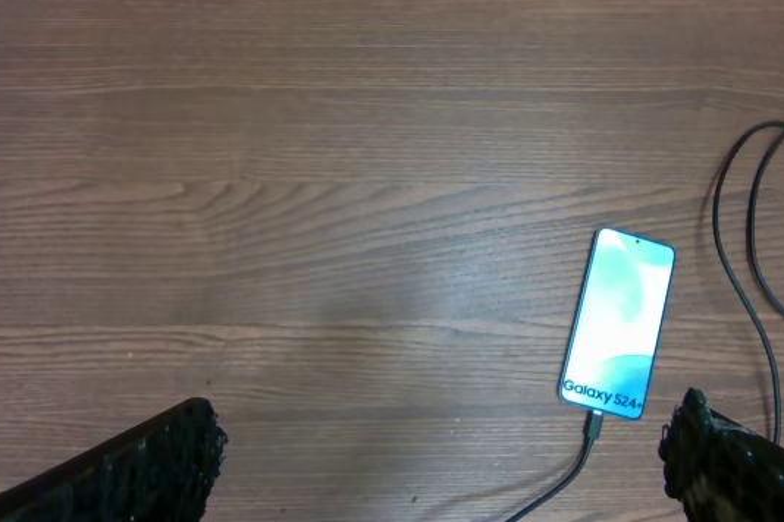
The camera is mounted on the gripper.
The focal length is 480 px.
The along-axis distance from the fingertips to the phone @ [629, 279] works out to 30 cm.
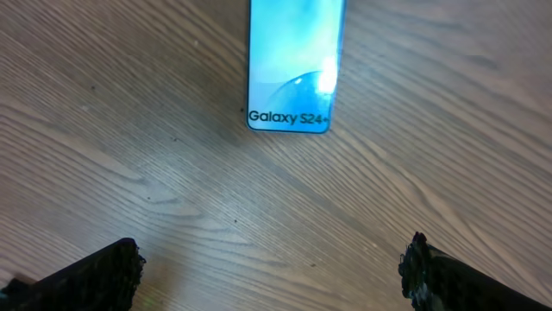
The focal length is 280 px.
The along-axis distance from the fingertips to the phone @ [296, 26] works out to 17 cm.
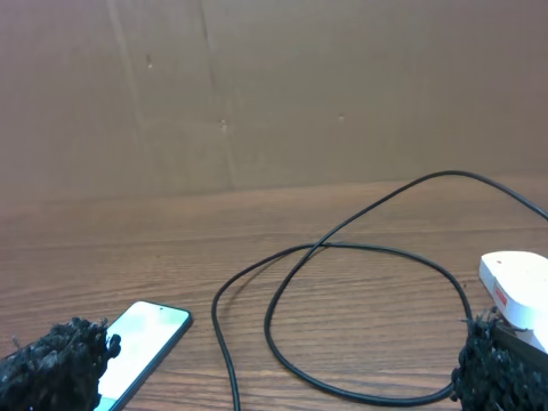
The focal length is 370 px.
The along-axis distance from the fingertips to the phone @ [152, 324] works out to 21 cm.
